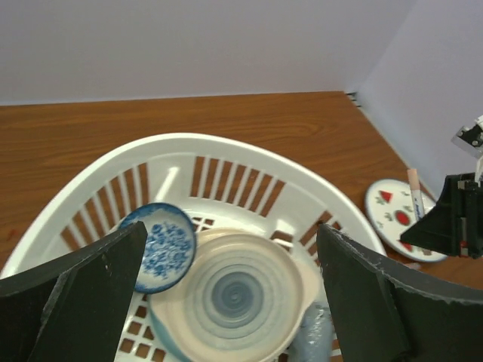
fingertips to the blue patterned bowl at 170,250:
11.9 inches
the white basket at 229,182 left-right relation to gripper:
left
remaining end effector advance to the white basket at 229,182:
9.6 inches
